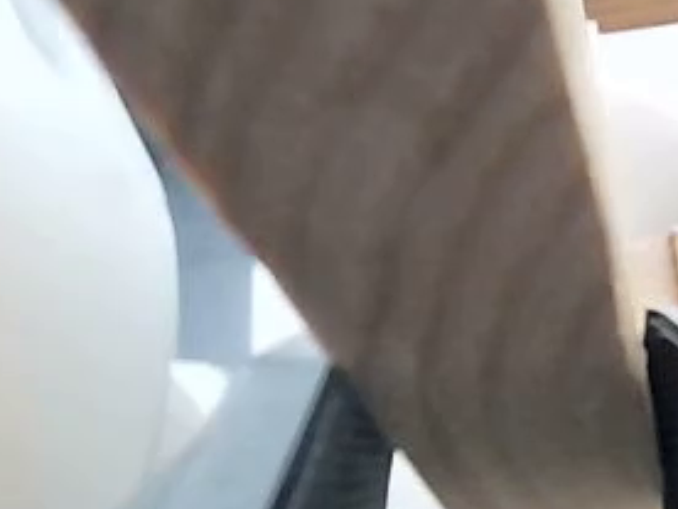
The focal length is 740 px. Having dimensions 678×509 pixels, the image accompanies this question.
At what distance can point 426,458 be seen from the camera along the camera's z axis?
0.260 ft

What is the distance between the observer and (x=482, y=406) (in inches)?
2.88

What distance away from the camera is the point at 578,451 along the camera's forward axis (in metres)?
0.076

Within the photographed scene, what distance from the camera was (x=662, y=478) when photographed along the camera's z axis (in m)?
0.076

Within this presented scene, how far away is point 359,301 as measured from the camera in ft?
0.224

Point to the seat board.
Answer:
(347,52)

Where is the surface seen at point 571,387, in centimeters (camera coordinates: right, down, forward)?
(2.3, 1.3, 7.0)

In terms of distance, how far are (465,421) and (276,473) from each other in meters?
0.022

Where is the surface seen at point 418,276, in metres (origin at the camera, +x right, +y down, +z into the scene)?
(0.007, 0.002, 0.066)

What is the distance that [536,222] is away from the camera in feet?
0.203

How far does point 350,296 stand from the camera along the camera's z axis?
0.068 m

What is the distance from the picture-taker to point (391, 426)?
0.076 m

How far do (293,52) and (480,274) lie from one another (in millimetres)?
23
